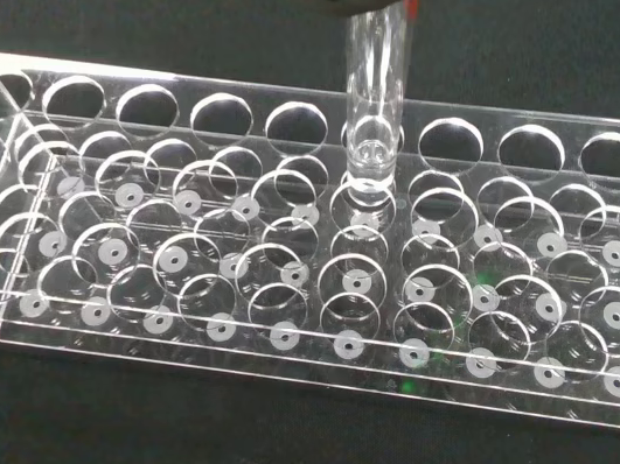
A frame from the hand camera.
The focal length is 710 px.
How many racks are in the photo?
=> There is one rack.
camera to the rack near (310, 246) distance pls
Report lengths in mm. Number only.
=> 277
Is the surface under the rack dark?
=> Yes, the surface is dark.
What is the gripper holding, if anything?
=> It looks to be holding a clear tube by its upper end.
